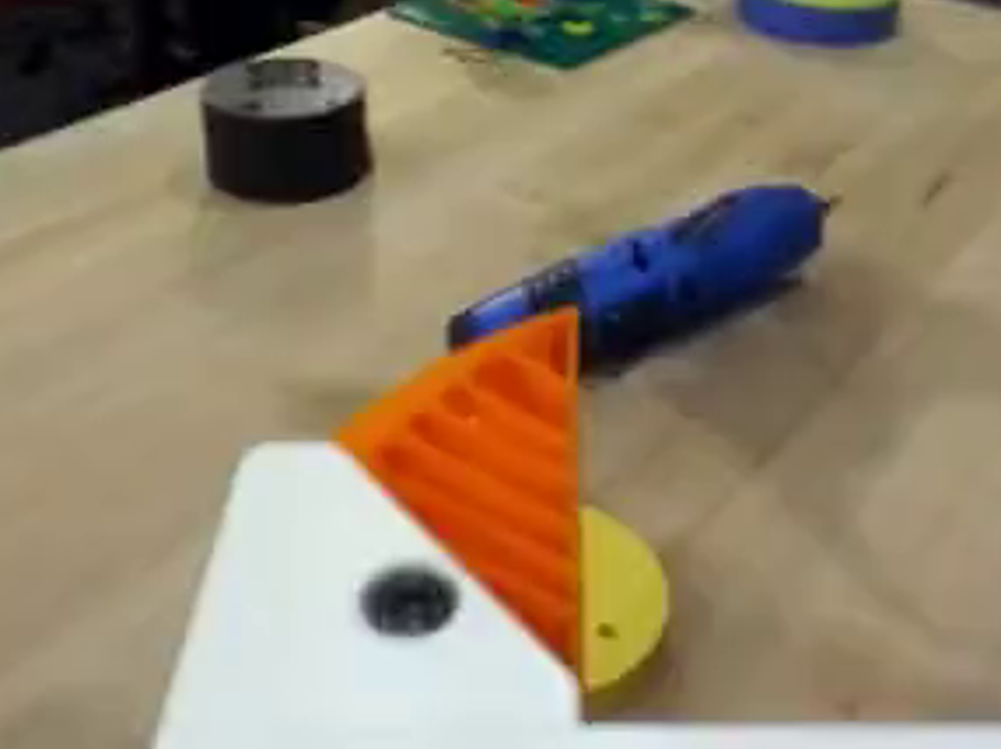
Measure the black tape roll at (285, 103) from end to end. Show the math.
Real size ≈ 8.0 cm
Opposite edges: (204, 138), (364, 122)
Size in pixels = √((364 - 204)² + (138 - 122)²) = 161 px
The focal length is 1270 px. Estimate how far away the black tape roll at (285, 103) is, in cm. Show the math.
Depth = focal length × real size / size in pixels = 1270 × 8.0 / 161 = 63.1 cm
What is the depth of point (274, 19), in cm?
258.1
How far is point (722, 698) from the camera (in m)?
0.39
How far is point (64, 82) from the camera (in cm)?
286.7
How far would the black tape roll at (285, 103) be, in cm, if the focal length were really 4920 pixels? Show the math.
Depth = focal length × real size / size in pixels = 4920 × 8.0 / 161 = 244.5 cm
